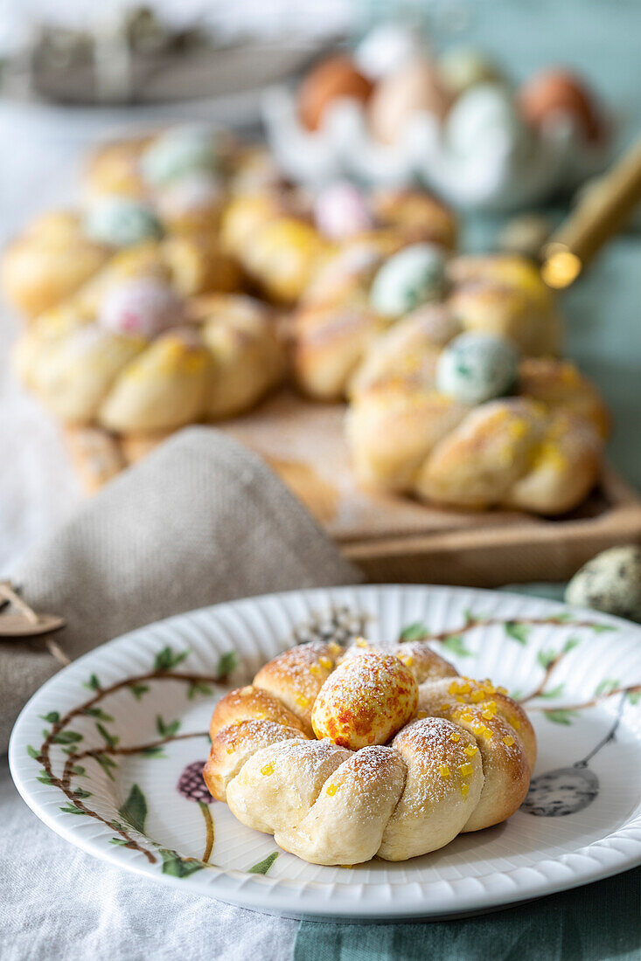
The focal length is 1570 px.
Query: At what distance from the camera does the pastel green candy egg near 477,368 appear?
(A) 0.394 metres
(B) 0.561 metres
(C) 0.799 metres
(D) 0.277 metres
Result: B
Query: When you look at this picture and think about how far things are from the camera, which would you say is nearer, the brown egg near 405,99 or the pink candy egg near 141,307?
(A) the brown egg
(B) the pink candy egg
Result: B
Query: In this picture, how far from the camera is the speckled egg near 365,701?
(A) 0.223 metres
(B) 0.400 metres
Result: B
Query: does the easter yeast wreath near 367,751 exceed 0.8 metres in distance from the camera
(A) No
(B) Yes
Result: A
